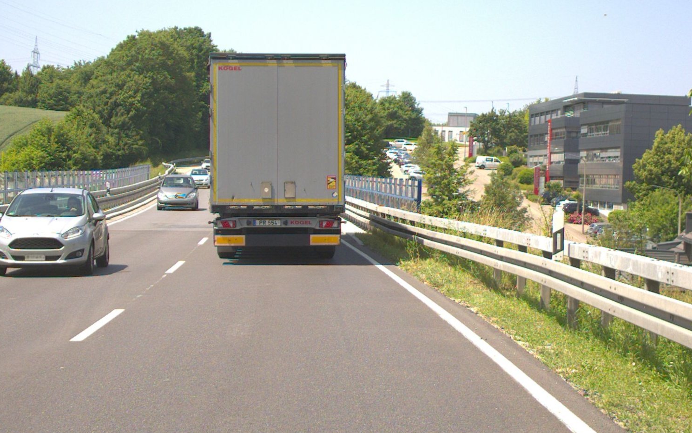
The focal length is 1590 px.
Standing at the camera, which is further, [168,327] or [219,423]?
[168,327]

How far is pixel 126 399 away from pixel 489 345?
5.00m

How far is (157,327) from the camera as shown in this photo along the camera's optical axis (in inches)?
676

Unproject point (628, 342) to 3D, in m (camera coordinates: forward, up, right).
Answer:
(15.30, -1.20, 2.71)

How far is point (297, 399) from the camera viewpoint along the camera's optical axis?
1154cm

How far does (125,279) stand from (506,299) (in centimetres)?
699

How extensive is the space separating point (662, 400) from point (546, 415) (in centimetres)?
139

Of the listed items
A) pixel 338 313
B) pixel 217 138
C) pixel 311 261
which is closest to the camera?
pixel 338 313

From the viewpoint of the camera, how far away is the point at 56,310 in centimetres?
1908

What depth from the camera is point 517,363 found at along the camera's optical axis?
548 inches

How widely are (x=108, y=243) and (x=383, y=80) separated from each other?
592cm

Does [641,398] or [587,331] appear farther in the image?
[587,331]

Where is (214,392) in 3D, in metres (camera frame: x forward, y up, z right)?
(11.81, -1.30, -0.98)

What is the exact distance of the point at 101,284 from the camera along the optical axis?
24.0 meters

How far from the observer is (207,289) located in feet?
75.8

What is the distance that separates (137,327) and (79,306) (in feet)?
8.51

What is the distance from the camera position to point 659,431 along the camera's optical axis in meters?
10.1

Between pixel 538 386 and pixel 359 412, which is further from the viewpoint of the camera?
pixel 538 386

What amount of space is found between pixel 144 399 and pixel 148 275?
15271mm

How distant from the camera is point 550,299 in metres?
20.3

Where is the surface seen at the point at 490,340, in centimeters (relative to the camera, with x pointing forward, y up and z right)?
(1596, -123, 144)

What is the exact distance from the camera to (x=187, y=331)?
54.7 ft

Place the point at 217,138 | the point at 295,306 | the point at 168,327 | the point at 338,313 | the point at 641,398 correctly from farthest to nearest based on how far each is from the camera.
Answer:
the point at 217,138, the point at 295,306, the point at 338,313, the point at 168,327, the point at 641,398
